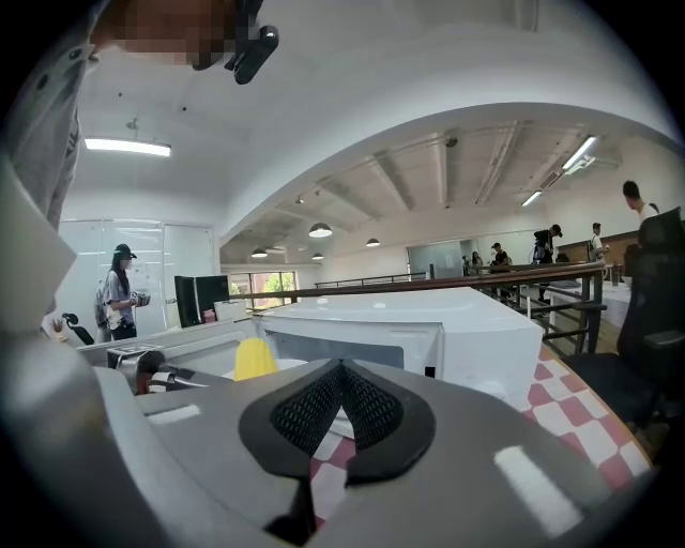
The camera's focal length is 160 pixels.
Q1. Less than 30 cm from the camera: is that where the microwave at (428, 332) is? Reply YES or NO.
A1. YES

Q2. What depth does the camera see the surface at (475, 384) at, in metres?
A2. 0.106

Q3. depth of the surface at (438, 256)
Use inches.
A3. 180.3

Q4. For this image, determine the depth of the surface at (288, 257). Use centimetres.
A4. 479.1

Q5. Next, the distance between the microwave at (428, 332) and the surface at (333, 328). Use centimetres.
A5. 12.3

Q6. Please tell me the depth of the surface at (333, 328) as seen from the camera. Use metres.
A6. 0.220

